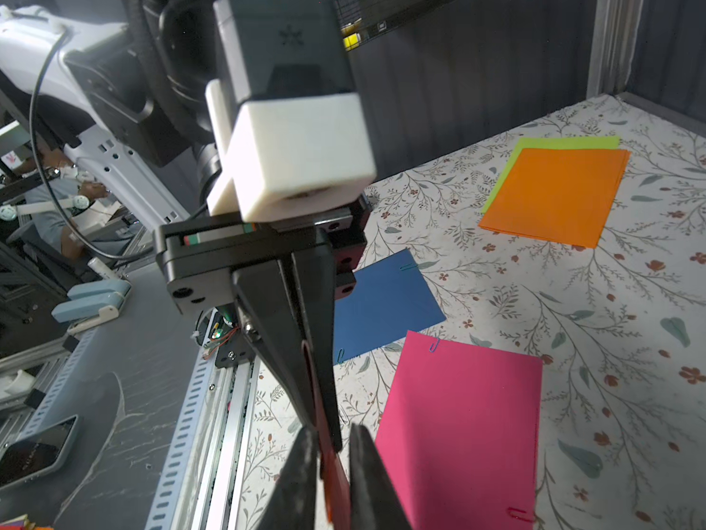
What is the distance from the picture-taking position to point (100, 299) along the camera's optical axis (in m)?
0.710

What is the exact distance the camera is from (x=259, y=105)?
2.77 inches

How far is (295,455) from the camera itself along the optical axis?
0.079m

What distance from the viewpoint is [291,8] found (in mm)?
74

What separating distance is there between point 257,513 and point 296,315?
1.053 feet

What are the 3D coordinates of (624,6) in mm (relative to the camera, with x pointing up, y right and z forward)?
(420, 472, 581)

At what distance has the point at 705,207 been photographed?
41.0cm

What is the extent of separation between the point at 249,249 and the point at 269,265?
0.011m

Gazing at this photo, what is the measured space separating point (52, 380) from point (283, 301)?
82.4cm

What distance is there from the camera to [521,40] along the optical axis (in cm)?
62.2

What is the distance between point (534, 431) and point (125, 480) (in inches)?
20.17

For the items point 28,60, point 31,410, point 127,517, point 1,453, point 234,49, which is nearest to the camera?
point 234,49

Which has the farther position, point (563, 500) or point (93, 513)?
point (93, 513)

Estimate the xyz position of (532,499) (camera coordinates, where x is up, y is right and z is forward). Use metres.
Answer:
(-0.186, 0.153, 0.283)

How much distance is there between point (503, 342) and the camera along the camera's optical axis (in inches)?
15.08

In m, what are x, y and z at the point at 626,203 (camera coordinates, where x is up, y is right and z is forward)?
(0.078, 0.369, 0.454)

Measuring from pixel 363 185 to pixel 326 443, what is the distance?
9.7cm

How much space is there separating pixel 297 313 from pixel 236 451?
0.355 meters

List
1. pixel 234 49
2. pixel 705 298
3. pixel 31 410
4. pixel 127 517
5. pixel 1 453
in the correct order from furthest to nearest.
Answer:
pixel 31 410 > pixel 1 453 > pixel 127 517 > pixel 705 298 > pixel 234 49

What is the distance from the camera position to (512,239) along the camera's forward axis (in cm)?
47.9

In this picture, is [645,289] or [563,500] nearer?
[563,500]

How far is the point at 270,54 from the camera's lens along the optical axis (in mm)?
72

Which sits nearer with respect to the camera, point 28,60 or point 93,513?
point 28,60
